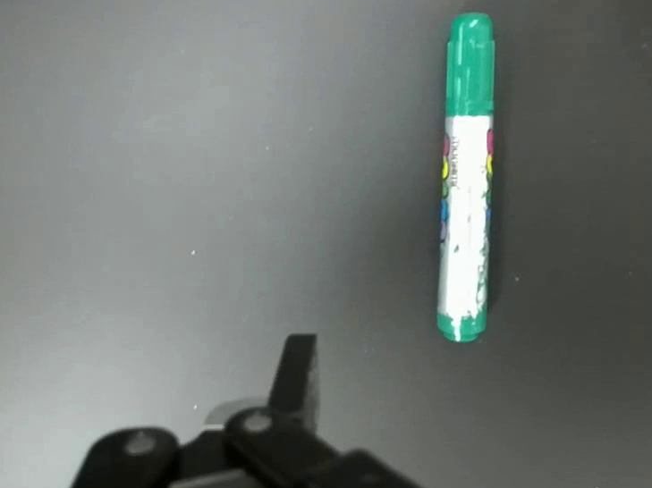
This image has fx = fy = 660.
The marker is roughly 0.018 meters across.
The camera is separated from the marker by 0.240 meters.
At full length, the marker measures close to 0.119 meters.
